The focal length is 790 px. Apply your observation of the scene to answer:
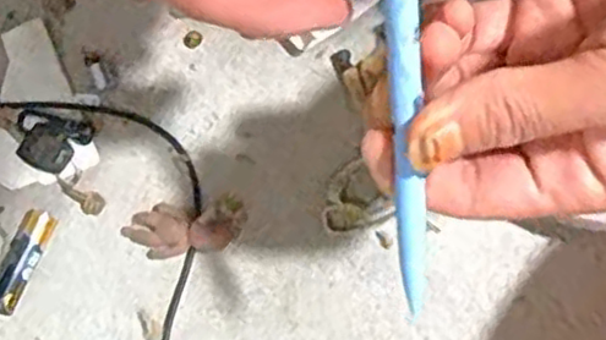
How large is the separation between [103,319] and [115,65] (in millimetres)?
124

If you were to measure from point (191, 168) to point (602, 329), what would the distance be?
0.204 m

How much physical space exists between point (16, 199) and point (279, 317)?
136 millimetres

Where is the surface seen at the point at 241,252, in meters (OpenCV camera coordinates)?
(-0.029, 0.039, 0.372)

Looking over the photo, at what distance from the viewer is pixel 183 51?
38.9 cm

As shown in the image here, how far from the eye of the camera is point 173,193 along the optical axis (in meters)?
0.373

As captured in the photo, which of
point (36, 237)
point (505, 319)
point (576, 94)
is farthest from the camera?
point (505, 319)

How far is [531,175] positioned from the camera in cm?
23.4

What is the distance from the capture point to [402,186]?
0.755 feet

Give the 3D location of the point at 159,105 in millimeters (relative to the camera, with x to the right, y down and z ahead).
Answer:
(-70, -32, 383)

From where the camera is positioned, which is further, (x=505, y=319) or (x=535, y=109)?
(x=505, y=319)

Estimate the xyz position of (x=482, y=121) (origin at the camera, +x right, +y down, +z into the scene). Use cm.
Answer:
(4.5, -1.2, 21.4)

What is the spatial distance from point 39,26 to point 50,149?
63 millimetres

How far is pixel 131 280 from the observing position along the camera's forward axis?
0.363 metres

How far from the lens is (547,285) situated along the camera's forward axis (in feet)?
1.273

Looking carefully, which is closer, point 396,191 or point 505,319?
point 396,191

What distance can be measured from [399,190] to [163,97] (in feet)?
0.608

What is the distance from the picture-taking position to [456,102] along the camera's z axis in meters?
0.214

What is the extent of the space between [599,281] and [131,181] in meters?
0.223

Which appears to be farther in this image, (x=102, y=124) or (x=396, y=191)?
(x=102, y=124)

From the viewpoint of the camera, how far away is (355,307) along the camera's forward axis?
376 mm

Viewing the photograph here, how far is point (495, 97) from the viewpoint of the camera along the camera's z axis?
0.695 feet

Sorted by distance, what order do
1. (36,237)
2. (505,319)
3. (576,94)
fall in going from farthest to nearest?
(505,319)
(36,237)
(576,94)
